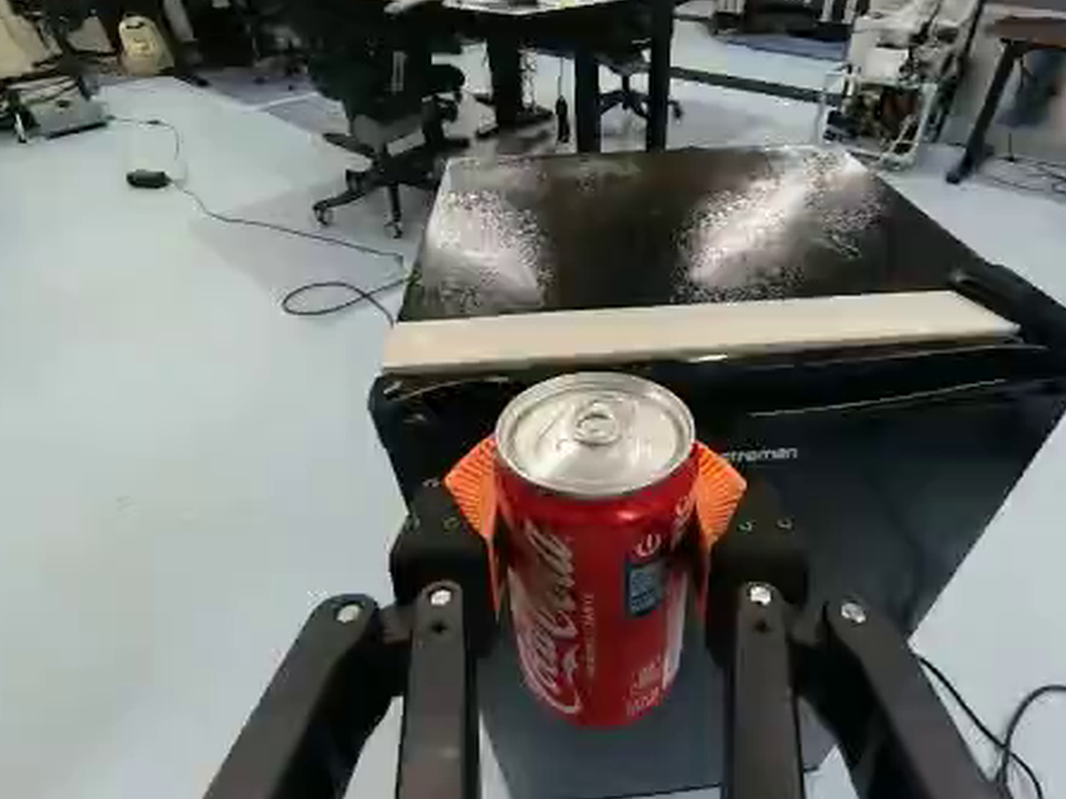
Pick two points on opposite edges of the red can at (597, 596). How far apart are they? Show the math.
Actual span ≈ 11.6 cm
Edge pixels: (597, 373), (597, 726)
Span in the image = 726 − 373 = 353 px
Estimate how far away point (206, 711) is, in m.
0.922
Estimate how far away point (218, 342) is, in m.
1.710
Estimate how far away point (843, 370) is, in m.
0.375
